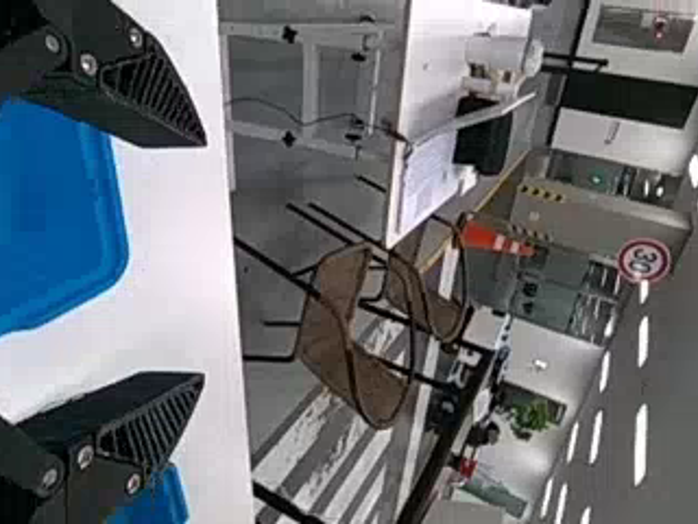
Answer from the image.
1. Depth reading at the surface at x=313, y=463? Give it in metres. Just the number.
3.29
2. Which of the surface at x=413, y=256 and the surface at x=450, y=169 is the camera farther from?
surface at x=413, y=256
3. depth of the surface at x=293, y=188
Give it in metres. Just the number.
2.06
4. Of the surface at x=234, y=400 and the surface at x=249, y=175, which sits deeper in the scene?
surface at x=249, y=175
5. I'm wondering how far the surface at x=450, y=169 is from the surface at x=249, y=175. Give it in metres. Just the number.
0.76
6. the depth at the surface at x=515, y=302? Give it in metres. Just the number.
9.88
